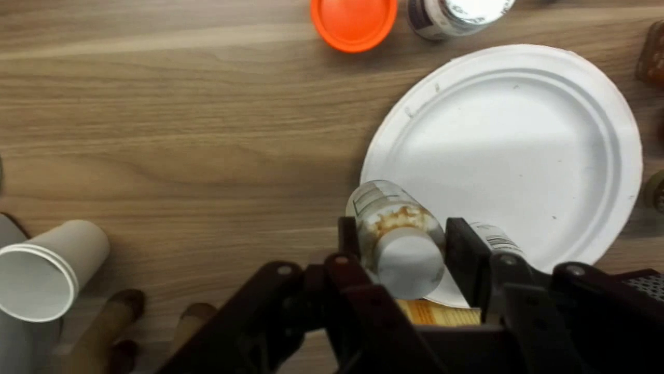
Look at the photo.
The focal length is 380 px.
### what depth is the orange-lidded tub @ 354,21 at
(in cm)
22.3 centimetres

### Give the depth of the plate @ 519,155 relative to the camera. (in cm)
30.8 centimetres

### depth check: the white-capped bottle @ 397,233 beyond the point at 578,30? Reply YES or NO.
NO

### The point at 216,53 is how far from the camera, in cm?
28.1 centimetres

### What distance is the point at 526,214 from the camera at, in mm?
325 millimetres

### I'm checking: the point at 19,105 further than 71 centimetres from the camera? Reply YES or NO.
NO

